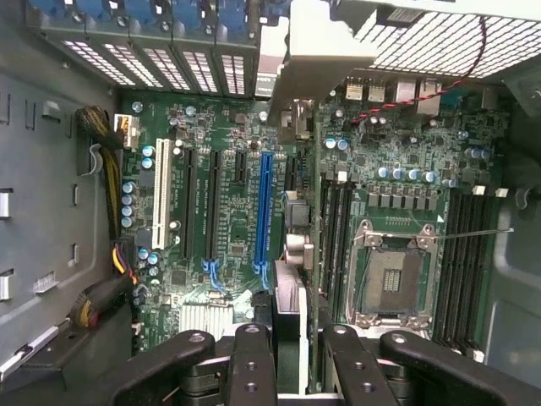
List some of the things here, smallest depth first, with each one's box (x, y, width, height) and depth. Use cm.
1. red wire: [350, 16, 137, 108]; 15.3 cm
2. white PCI slot: [151, 139, 21, 111]; 25.5 cm
3. blue capacitor: [142, 145, 14, 12]; 25.8 cm
4. blue capacitor: [141, 157, 13, 12]; 25.9 cm
5. blue capacitor: [122, 181, 14, 13]; 25.9 cm
6. black RAM slot: [180, 148, 17, 112]; 26.0 cm
7. blue capacitor: [121, 194, 14, 12]; 26.0 cm
8. blue capacitor: [121, 206, 13, 11]; 26.0 cm
9. blue capacitor: [121, 217, 13, 11]; 26.1 cm
10. black RAM slot: [205, 151, 17, 110]; 26.1 cm
11. black RAM slot: [234, 151, 13, 33]; 26.3 cm
12. blue capacitor: [138, 248, 12, 13]; 26.5 cm
13. green computer motherboard: [121, 91, 387, 259]; 26.6 cm
14. blue capacitor: [147, 252, 13, 13]; 26.6 cm
15. blue capacitor: [337, 140, 11, 11]; 26.9 cm
16. black RAM slot: [284, 156, 13, 34]; 27.2 cm
17. blue capacitor: [378, 167, 10, 11]; 27.2 cm
18. blue expansion slot: [253, 152, 21, 137]; 27.2 cm
19. blue capacitor: [407, 169, 12, 12]; 27.4 cm

